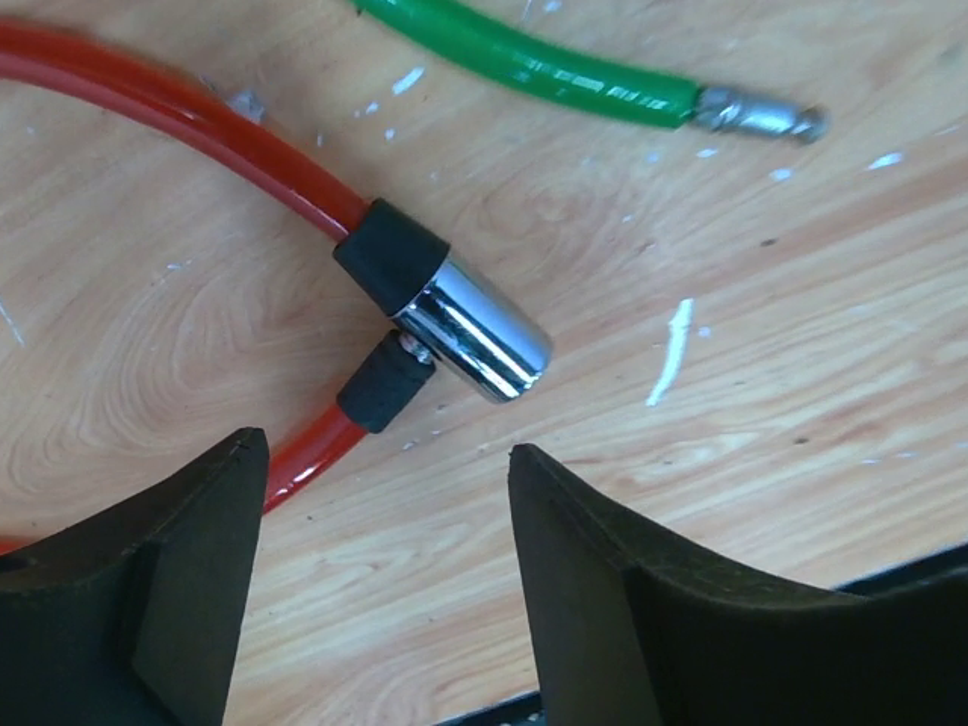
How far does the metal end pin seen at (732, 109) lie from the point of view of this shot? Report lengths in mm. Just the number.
154

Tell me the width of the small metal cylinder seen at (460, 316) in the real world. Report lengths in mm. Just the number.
22

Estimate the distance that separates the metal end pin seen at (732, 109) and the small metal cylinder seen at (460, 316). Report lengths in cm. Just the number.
8.1

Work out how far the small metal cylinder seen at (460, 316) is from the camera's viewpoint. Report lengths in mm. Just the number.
162

